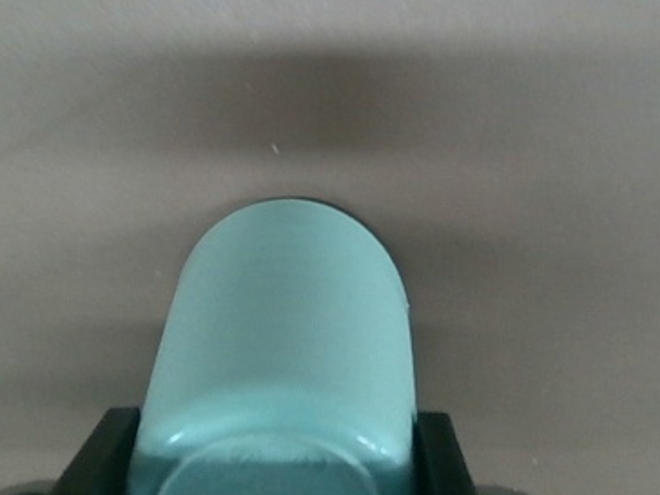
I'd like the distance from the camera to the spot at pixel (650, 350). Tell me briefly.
From the lens, the spot at pixel (650, 350) is about 21.6 cm away.
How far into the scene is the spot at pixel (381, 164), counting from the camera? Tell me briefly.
From where the picture was taken, the spot at pixel (381, 164) is about 19.6 cm away.
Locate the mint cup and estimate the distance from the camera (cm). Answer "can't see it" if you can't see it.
(285, 334), 14.5 cm
